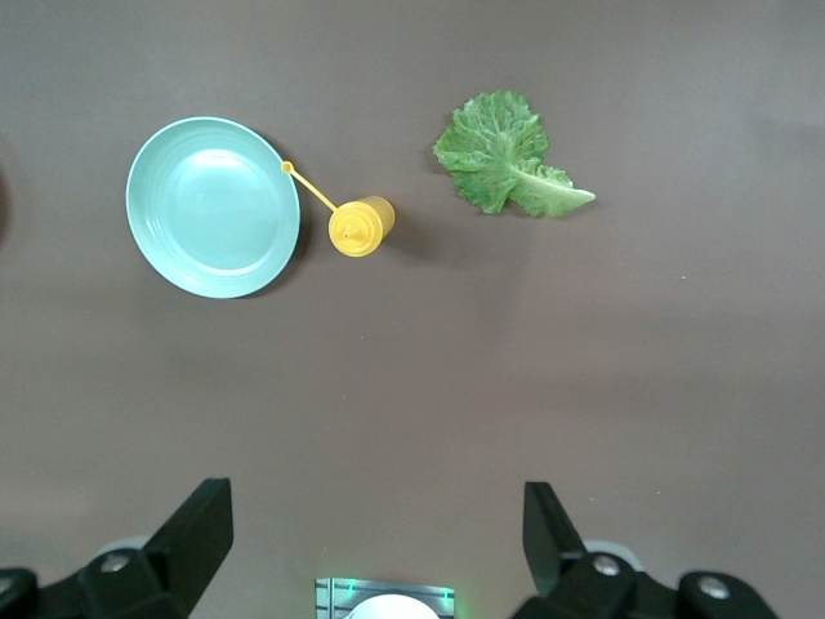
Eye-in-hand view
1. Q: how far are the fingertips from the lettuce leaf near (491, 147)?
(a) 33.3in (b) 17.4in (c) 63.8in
b
